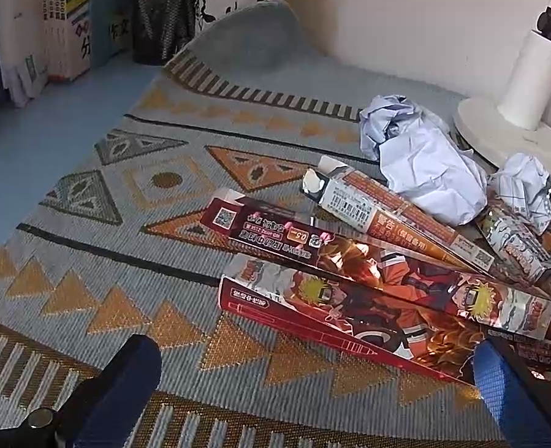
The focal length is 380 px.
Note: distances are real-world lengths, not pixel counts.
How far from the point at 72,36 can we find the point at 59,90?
5.5 centimetres

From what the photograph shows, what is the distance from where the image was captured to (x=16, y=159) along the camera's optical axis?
0.743ft

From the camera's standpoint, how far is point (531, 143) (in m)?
0.288

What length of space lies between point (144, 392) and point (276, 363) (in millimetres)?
63

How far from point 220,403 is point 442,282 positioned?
0.104m

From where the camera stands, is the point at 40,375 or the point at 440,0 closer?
the point at 40,375

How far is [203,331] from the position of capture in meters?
0.150

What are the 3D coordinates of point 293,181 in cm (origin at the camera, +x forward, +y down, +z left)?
(23.0, -2.6, -1.1)

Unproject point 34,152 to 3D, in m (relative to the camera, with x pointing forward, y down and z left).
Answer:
(0.233, -0.052, 0.178)

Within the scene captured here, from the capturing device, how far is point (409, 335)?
137mm

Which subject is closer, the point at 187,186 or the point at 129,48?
the point at 187,186

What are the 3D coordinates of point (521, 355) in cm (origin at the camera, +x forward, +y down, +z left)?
(12.8, 5.6, -10.3)

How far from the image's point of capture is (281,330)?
0.504 feet

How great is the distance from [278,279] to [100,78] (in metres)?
0.310

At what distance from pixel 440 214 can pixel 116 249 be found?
17.4 centimetres

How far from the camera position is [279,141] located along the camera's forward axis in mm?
264

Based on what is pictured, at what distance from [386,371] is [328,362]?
0.025 meters

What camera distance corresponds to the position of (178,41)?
0.363m

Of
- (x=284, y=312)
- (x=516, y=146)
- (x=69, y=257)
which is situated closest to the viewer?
(x=284, y=312)

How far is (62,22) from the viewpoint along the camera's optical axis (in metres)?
0.276

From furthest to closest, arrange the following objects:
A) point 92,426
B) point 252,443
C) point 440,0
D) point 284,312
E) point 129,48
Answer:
point 129,48
point 440,0
point 284,312
point 252,443
point 92,426

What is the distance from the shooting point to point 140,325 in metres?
0.148
